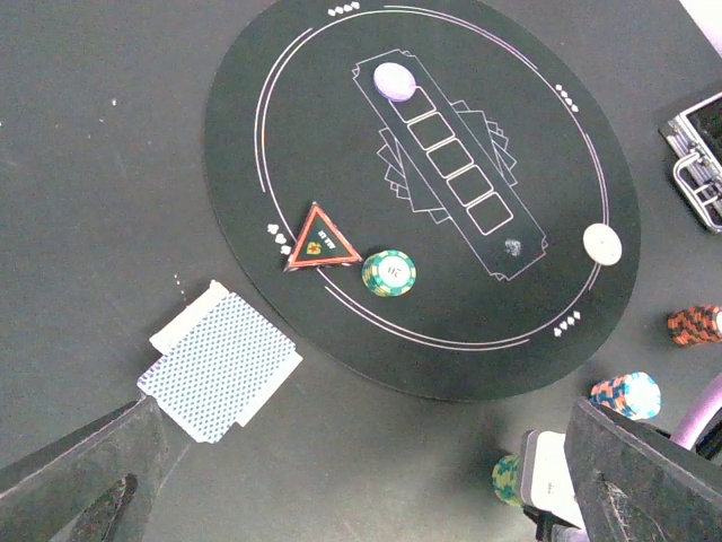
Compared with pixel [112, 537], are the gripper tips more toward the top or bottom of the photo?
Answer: top
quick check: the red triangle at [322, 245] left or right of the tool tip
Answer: left
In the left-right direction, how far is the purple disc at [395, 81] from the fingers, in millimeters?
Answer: 28 mm to the right
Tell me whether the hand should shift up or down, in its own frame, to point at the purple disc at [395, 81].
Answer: up
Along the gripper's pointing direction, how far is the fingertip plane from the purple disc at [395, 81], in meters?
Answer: approx. 0.436 m
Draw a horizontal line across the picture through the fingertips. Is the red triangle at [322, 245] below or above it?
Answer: above
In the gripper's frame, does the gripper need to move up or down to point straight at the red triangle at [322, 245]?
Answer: down
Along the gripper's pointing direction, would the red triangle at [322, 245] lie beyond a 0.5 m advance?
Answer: no
